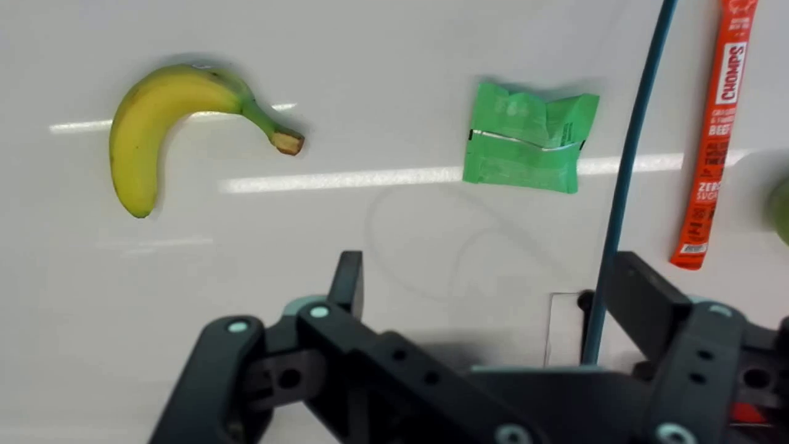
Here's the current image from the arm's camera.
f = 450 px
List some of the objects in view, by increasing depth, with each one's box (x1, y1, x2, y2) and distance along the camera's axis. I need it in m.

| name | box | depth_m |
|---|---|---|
| green snack packet | [463, 83, 599, 194] | 0.382 |
| yellow banana | [109, 64, 304, 218] | 0.388 |

